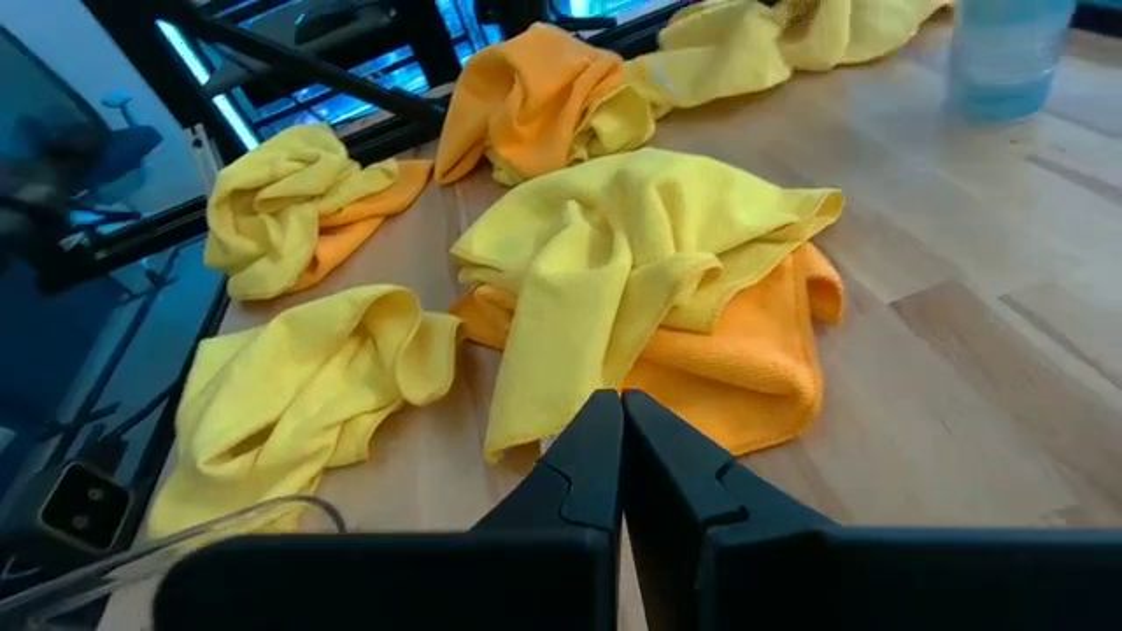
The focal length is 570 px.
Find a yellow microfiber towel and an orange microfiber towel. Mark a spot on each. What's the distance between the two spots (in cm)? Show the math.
Yellow microfiber towel: pixel (298, 382), depth ≈ 34.3 cm
Orange microfiber towel: pixel (539, 81), depth ≈ 46.7 cm
Offset across the image ≈ 27.1 cm
Depth offset = 46.7 - 34.3 = 12.4 cm
Total distance = sqrt(offset across the image^2 + depth offset^2) = sqrt(27.1^2 + 12.4^2) = 29.8 cm
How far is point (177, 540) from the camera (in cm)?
30.1
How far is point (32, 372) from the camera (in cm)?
225.9
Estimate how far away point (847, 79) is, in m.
0.48
